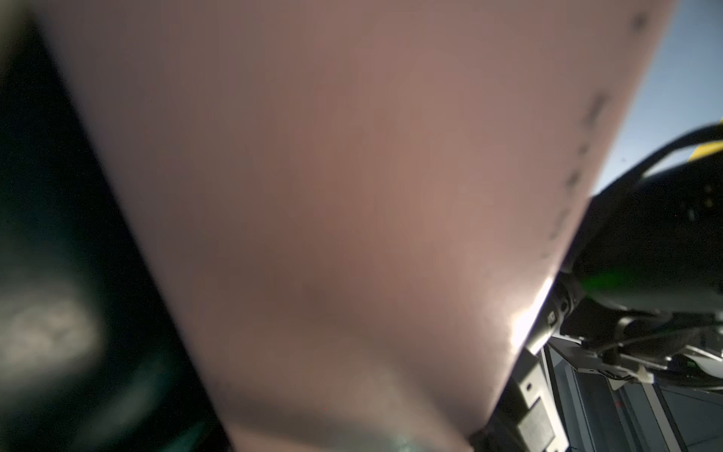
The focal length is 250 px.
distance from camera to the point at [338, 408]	7 cm
